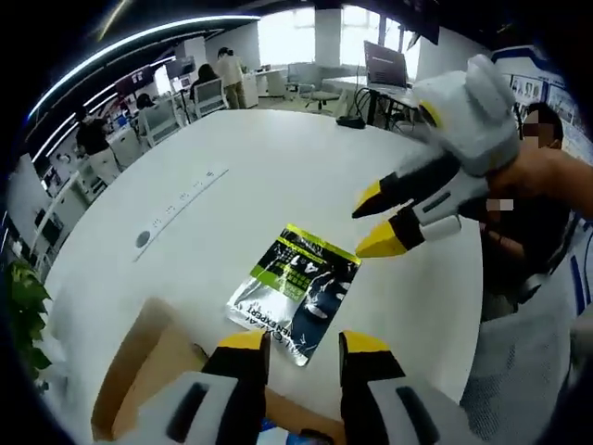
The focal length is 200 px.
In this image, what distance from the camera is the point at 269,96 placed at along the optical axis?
3474mm

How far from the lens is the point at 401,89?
0.685 metres

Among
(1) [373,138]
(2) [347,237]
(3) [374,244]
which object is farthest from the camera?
(1) [373,138]

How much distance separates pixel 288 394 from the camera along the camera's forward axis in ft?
0.536

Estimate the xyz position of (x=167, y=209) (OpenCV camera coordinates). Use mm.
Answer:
(-298, -71, 339)

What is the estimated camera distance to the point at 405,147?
474 millimetres

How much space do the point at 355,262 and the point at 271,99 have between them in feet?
14.770

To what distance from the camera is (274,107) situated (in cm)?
296.0

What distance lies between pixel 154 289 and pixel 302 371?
25.0cm

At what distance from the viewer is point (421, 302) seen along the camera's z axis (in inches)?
8.67

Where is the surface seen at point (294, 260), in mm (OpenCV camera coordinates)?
(-16, 25, 261)

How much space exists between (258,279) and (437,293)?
0.820 ft

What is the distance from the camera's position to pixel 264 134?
1.689 feet

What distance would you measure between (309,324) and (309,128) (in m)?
0.551

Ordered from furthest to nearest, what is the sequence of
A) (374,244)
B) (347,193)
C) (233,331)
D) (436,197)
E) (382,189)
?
(347,193)
(233,331)
(382,189)
(374,244)
(436,197)

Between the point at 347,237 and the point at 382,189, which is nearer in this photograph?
the point at 382,189

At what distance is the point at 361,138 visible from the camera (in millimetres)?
494

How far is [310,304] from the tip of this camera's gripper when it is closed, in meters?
0.104

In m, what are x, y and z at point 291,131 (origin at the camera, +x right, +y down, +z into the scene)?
(-0.045, -0.337, 0.523)

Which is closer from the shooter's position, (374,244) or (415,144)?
(374,244)

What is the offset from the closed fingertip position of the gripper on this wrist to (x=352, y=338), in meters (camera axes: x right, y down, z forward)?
(0.029, 0.004, -0.025)

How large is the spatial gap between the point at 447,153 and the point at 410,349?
0.215m

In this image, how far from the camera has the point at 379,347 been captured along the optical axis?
8.8cm

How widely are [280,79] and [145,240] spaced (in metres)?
4.453

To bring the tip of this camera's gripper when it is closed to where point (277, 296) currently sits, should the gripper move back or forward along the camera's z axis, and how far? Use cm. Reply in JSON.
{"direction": "forward", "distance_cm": 10.7}

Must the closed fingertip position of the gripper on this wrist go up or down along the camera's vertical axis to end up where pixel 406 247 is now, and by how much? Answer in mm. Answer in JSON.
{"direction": "up", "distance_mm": 47}

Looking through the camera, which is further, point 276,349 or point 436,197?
point 276,349
